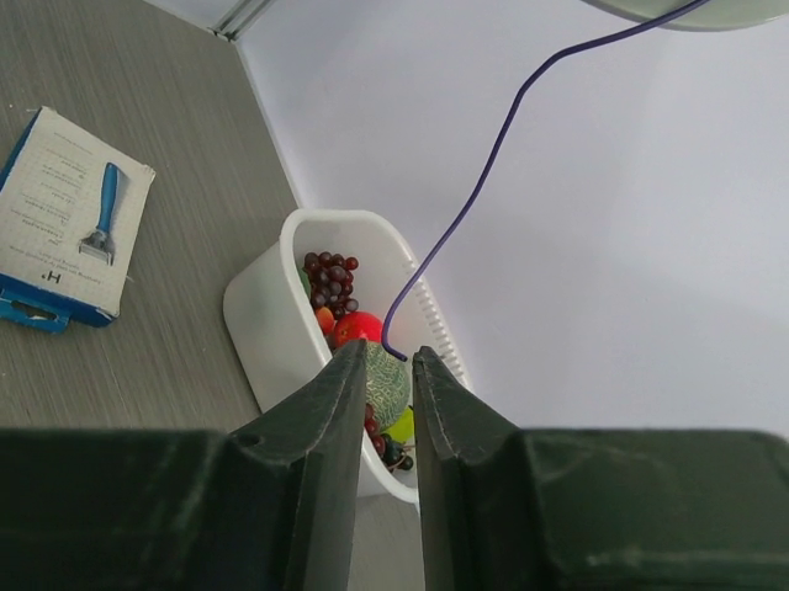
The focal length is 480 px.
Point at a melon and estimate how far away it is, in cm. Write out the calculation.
Location: (387, 381)
Opposite edges: (388, 352), (388, 427)
Span in the image = 427 - 352 = 75 px
Physical span ≈ 9.2 cm
Depth = focal length * physical span / span in the image = 480 * 9.2 / 75 = 58.9 cm
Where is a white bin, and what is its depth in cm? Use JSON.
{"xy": [273, 325], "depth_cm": 50.8}
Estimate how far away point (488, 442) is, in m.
0.07
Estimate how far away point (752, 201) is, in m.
0.54
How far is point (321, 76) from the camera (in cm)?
79.5
